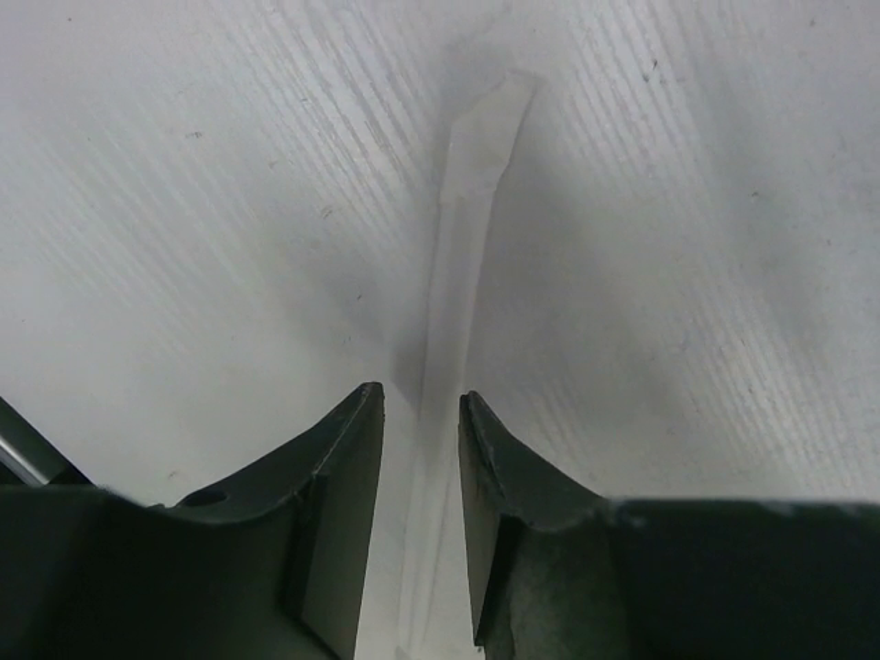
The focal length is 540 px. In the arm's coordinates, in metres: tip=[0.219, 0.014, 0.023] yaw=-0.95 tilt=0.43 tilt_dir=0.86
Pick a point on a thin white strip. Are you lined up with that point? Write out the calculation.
Thin white strip: at (468, 206)
Where the gripper would land: (426, 371)
Gap right in the picture ≈ 0.011 m
Gap up in the picture ≈ 0.050 m
Picture right, in the arm's axes = (cos(yaw), sin(yaw)) = (cos(-0.95), sin(-0.95)) = (0.582, -0.813)
Picture up, in the arm's axes = (-sin(yaw), cos(yaw)) = (0.813, 0.582)
Move = gap right × picture right + gap up × picture up = 0.011 × (0.582, -0.813) + 0.050 × (0.813, 0.582) = (0.047, 0.020) m
Goal = tip + move = (0.219, 0.014) + (0.047, 0.020) = (0.266, 0.034) m
Distance to move = √(0.047² + 0.020²) = 0.051 m
Lined up (within 0.02 m)? 0.051 ≥ 0.02, so no
